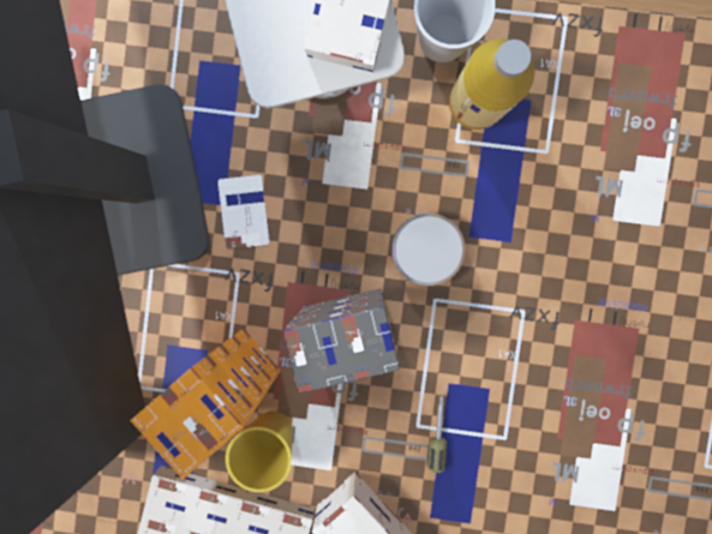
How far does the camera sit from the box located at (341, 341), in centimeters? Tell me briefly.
The box located at (341, 341) sits about 54.3 centimeters away.
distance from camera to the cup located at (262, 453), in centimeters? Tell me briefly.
Depth: 71.6 centimeters.
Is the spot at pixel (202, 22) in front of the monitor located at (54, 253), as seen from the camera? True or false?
false
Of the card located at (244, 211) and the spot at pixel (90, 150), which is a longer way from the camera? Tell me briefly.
The card located at (244, 211) is farther.
